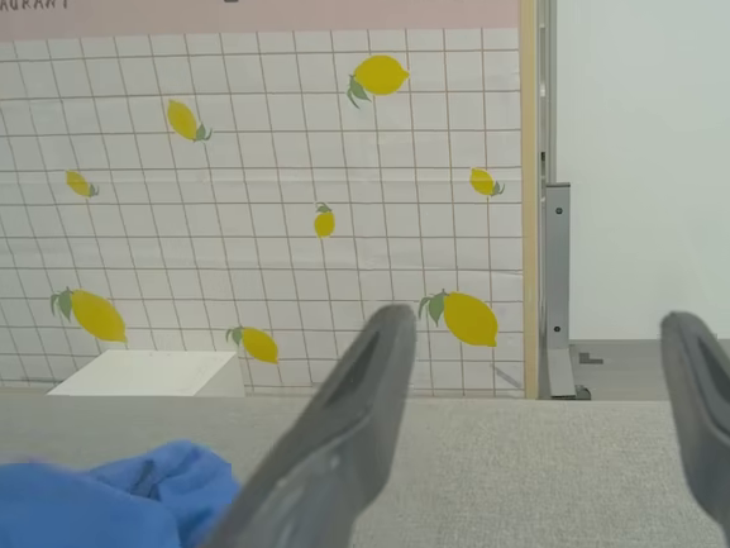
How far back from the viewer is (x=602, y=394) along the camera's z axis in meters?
1.06

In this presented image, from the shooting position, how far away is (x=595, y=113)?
940mm

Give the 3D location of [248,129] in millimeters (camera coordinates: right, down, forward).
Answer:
(-157, -202, 933)

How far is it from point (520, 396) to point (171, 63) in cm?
69.4

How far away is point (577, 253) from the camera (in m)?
1.03

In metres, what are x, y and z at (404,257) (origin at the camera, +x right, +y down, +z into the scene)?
(0.059, -0.024, 0.938)

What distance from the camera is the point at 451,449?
0.39 meters

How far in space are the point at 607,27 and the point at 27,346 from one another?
107.3 cm

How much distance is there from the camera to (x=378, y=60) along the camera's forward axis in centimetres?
84.8

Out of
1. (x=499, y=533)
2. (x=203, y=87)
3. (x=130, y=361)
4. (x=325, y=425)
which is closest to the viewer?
(x=325, y=425)

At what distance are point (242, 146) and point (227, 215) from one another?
109mm

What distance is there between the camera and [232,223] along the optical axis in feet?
3.26

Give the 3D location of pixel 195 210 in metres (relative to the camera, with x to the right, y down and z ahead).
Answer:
(-0.241, -0.094, 1.001)

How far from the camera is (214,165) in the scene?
0.97 meters

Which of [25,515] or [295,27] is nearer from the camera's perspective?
[25,515]

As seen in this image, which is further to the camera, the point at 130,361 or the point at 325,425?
the point at 130,361

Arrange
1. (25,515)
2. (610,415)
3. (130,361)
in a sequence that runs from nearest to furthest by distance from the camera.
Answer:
(25,515)
(610,415)
(130,361)

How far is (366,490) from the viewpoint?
0.09 meters

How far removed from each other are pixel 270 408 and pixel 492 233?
0.50m

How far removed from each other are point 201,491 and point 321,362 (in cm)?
74.9

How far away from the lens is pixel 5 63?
995mm

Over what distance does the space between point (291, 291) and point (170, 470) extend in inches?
28.08

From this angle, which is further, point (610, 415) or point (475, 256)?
point (475, 256)
